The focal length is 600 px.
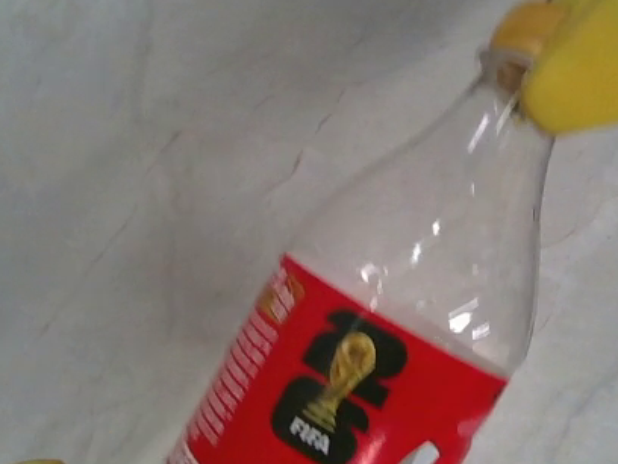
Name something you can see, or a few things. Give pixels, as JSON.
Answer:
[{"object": "clear plastic bottle", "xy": [346, 416]}]

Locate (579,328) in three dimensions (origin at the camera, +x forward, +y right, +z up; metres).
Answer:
(0.297, 0.142, -0.050)

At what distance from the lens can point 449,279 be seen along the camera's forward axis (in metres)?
0.132

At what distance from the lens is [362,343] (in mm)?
126

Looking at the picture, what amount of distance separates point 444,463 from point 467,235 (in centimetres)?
5.3

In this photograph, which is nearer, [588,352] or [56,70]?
[56,70]

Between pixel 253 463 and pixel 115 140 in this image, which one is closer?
pixel 253 463

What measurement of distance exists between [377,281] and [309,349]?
0.021m

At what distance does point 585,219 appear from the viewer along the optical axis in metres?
0.308

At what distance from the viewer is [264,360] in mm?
134

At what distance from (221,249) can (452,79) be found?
145mm

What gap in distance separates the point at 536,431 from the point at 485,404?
17.7 centimetres

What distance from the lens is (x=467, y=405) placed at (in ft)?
0.427

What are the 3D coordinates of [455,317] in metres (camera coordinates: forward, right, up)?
(0.130, 0.033, -0.019)

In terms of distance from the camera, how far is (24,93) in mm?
258

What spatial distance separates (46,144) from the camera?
10.09 inches

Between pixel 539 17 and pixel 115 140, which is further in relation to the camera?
pixel 115 140

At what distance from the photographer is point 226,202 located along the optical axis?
26.8cm
